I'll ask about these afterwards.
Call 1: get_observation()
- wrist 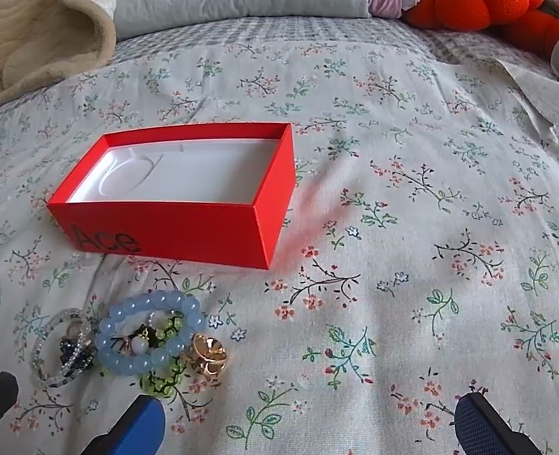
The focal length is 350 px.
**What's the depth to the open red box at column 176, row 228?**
8.4 inches.

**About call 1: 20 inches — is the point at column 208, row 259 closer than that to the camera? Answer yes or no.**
Yes.

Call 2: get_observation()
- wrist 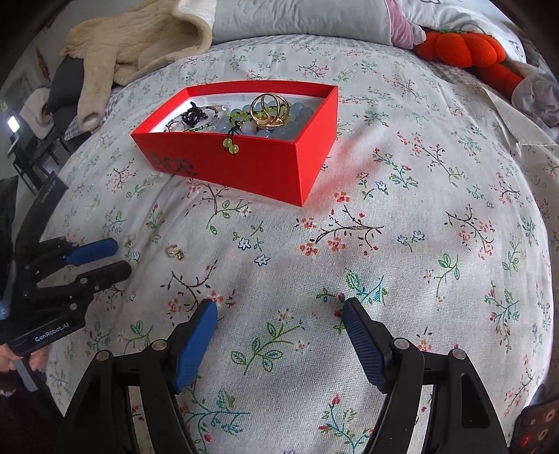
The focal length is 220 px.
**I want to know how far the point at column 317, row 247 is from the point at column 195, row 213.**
3.7 inches.

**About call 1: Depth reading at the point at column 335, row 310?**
8.0 inches.

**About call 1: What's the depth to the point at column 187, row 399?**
6.7 inches.

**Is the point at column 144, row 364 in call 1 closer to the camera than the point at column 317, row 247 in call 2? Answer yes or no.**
No.

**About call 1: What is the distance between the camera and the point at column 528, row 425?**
5.2 inches.

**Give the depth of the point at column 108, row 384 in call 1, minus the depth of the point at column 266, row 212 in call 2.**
1.1 inches.

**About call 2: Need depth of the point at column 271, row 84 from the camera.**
6.0 inches.

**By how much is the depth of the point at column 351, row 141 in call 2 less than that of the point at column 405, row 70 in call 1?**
9.7 inches.

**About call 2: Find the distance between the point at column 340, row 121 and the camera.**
7.6 inches.

